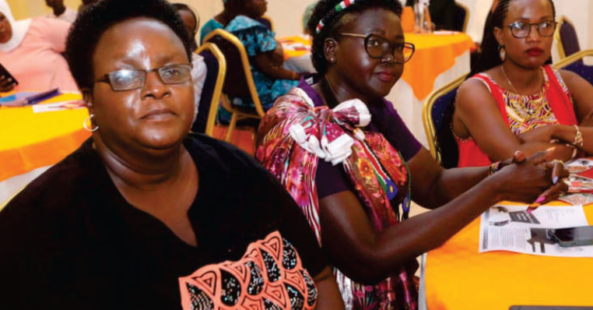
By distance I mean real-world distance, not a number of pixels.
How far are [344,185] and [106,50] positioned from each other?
0.66 m

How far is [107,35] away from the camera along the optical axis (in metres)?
1.21

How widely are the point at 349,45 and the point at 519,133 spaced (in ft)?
2.93

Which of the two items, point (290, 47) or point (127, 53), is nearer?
point (127, 53)

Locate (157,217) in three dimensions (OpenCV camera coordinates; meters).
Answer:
(-0.27, 0.12, 1.24)

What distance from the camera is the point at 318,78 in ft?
6.55

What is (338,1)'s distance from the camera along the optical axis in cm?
180

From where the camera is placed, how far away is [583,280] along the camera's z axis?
4.04ft

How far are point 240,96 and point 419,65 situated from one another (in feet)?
4.80

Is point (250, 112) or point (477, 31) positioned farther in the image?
point (477, 31)

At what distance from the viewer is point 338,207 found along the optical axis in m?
1.53

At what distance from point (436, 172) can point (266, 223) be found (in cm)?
86

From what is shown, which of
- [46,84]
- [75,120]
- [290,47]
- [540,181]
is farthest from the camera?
[290,47]

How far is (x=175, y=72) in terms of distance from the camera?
1.25 m

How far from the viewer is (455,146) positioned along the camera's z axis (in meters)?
2.44

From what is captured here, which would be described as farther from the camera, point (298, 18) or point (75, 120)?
point (298, 18)

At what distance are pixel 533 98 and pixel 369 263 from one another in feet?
4.08

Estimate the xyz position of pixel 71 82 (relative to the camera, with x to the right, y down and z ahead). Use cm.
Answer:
(-152, -49, 424)

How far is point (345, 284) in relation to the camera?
1.64m

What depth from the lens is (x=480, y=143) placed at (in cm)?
229

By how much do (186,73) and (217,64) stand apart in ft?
6.72

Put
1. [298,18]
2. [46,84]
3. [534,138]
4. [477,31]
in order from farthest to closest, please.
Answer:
[298,18] → [477,31] → [46,84] → [534,138]

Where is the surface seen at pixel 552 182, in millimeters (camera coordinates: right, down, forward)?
(634, 69, 1551)
